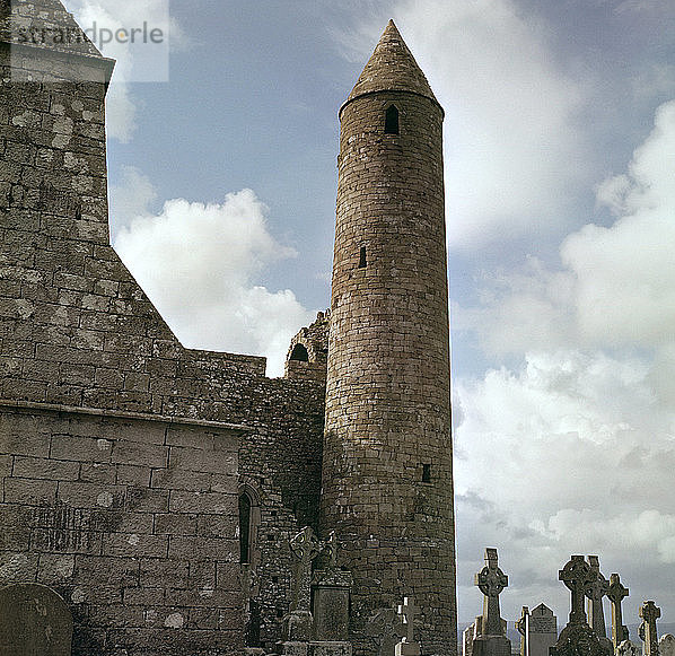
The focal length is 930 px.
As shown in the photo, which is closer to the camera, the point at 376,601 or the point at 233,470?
the point at 233,470

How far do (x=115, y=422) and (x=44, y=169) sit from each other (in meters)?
2.17

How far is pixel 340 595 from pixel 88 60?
935cm

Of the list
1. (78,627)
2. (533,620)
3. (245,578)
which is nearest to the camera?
(78,627)

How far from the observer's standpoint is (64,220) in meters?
7.41

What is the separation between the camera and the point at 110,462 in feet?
22.5

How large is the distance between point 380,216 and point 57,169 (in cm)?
1282

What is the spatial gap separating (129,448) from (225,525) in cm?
93

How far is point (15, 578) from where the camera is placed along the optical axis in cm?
640

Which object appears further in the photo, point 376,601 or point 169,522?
point 376,601

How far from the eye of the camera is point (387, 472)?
18.2m

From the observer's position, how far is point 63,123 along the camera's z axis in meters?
7.68

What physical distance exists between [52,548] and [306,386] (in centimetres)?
1482

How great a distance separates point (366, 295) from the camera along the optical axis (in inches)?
766

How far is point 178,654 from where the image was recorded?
261 inches

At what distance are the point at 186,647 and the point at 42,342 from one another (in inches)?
97.9

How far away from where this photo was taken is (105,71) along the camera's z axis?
312 inches

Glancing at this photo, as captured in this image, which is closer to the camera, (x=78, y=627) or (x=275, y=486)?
(x=78, y=627)

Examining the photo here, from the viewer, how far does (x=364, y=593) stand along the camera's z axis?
17.4 meters

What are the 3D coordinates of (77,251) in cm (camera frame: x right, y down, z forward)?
(-206, -61, 736)

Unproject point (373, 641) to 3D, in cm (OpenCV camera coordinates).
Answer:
(62, 544, 1611)

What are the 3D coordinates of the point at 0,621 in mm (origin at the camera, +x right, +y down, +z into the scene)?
(-2263, 1971, 6242)

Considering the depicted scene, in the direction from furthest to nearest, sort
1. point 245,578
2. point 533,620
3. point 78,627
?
1. point 245,578
2. point 533,620
3. point 78,627
